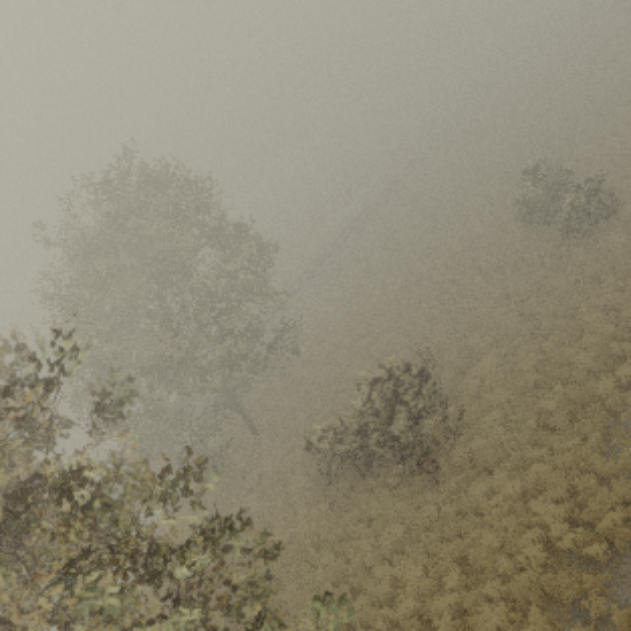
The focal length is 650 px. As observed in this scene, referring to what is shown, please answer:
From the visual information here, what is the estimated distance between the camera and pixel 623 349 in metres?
21.3

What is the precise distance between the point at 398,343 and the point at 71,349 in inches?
921

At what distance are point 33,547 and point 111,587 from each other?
5.13ft

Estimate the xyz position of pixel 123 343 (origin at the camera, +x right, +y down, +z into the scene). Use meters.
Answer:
(-7.99, 1.22, 25.86)

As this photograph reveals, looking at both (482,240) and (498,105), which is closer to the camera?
(482,240)

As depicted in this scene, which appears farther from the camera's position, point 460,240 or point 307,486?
point 460,240

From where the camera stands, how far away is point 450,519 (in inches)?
704

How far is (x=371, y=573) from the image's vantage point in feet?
59.8

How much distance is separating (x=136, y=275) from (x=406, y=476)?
13717 mm

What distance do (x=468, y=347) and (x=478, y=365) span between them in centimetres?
243

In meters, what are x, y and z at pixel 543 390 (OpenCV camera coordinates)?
(7.02, 2.50, 21.50)

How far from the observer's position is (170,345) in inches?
908

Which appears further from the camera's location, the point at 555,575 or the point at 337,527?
the point at 337,527

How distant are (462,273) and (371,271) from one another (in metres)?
11.8

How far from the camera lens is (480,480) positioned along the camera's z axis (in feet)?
61.9

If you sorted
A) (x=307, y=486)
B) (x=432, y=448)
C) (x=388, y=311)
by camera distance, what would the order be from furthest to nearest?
(x=388, y=311) > (x=307, y=486) > (x=432, y=448)

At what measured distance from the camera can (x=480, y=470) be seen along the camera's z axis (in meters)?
19.4

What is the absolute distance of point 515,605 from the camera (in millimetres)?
14747

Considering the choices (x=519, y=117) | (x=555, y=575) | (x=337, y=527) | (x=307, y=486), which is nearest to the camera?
(x=555, y=575)

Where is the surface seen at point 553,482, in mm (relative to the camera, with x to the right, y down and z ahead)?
(5976, 4392, 17214)

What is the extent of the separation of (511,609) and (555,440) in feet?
16.9
